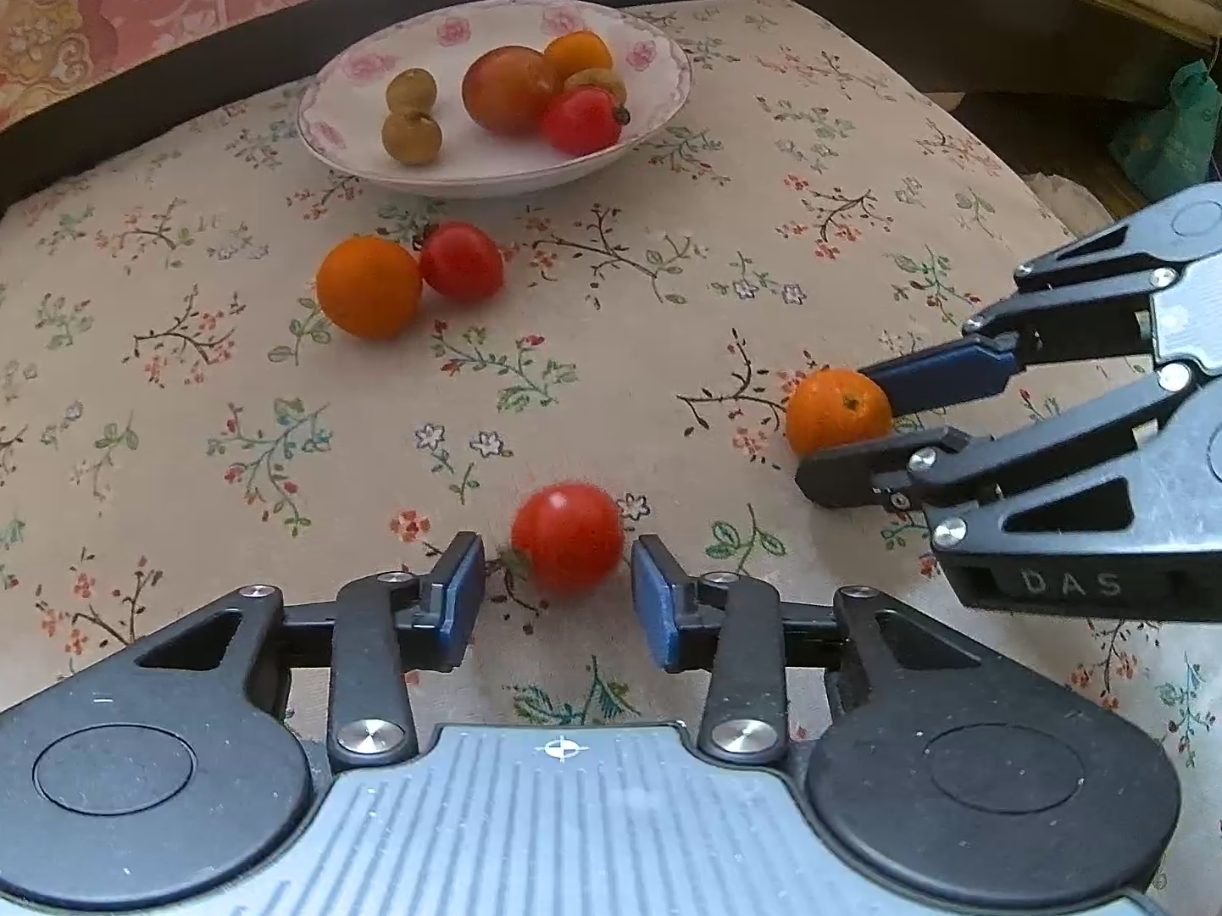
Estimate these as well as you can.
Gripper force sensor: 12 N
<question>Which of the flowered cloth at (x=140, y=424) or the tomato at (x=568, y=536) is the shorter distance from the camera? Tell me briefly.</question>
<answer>It looks like the tomato is nearer.</answer>
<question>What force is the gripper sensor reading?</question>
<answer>12 N</answer>
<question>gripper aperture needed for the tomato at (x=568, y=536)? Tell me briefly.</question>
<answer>26 mm</answer>
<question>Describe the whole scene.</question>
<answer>Two grippers reach over a table covered with a pale cloth printed with small flowers and sprigs. One gripper's open jaws are on either side of a small red tomato, while the other, coming in from the right, has its jaws around a small orange fruit. Farther back are another orange fruit, another red tomato and a white plate with a pink floral pattern that holds several small round fruits.</answer>
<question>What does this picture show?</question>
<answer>It shows two grippers picking up small fruits from a table with a flowered cloth, with a plate of fruit at the back.</answer>
